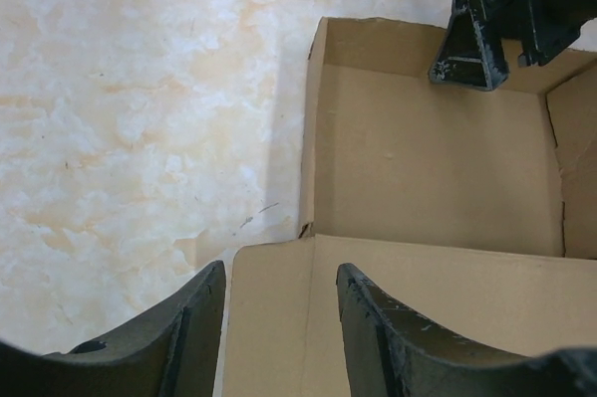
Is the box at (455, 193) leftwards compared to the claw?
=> No.
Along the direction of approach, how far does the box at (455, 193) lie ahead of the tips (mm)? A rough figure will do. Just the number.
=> 175
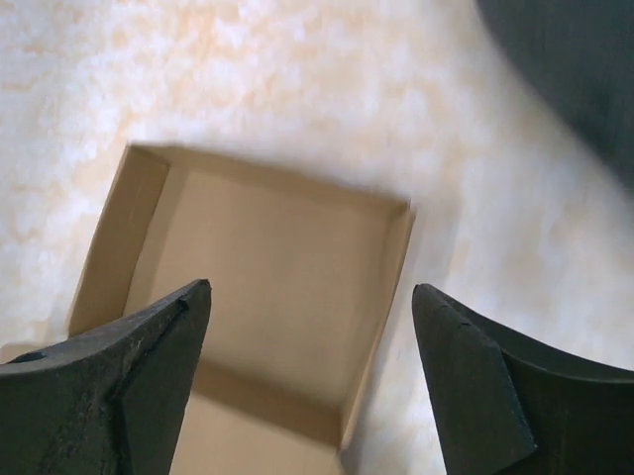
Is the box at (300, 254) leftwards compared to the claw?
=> Yes.
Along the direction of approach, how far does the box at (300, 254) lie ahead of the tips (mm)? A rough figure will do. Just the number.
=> 144
